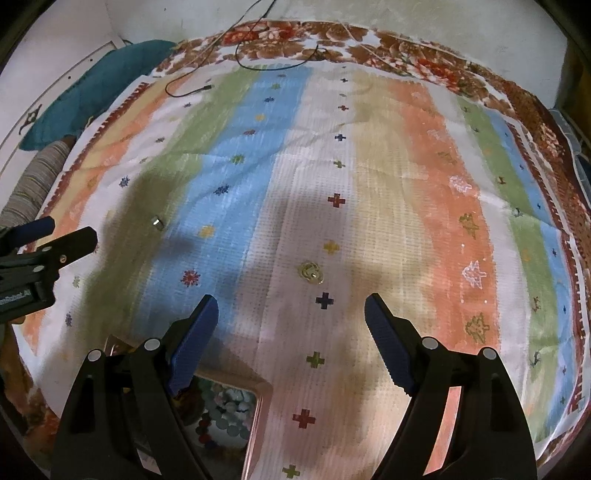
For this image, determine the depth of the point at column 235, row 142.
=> 31.5 centimeters.
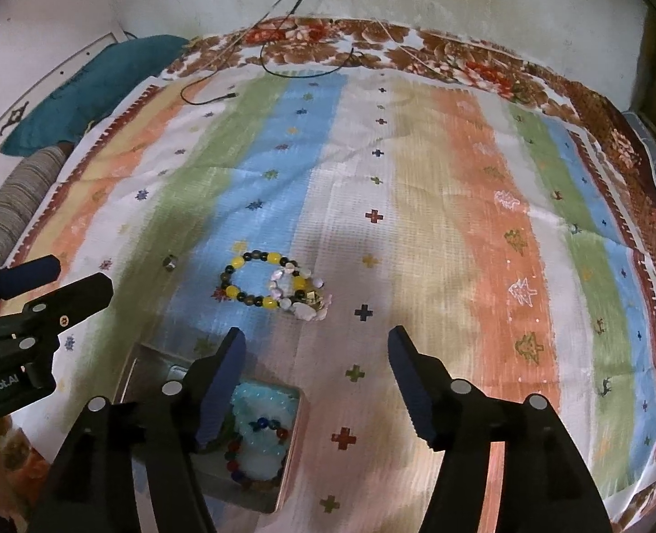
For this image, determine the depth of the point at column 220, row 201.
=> 33.2 centimeters.
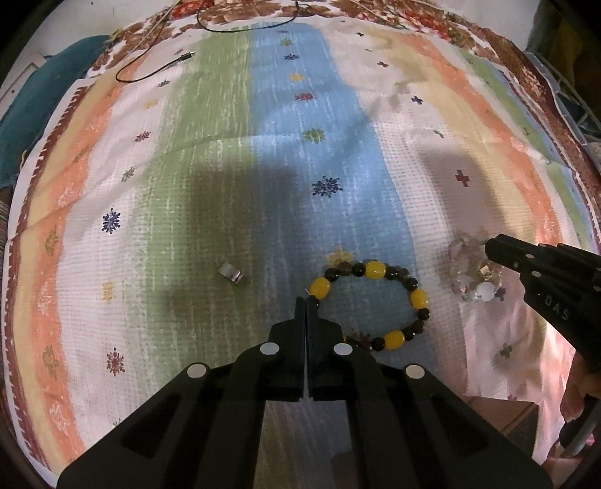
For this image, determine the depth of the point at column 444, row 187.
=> 17.7 centimeters.
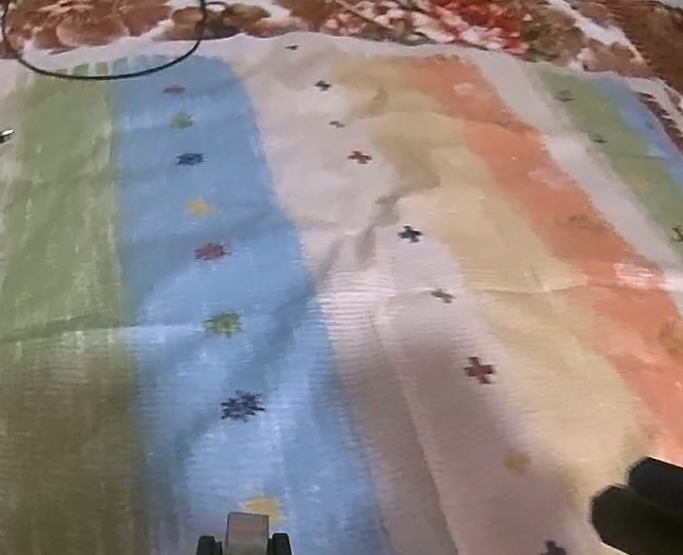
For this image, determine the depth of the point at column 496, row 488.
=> 28.1 centimeters.
